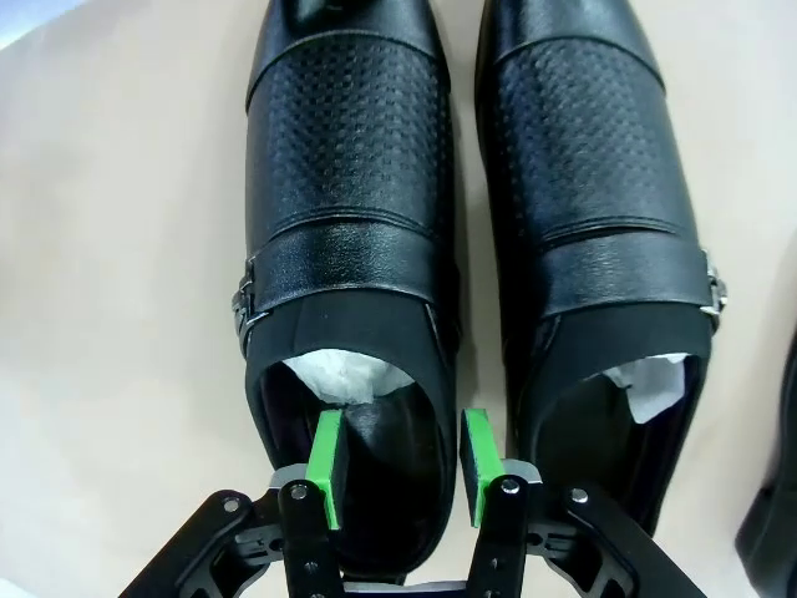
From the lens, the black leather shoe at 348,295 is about 11.8 cm away.
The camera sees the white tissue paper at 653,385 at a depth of 14.7 cm.
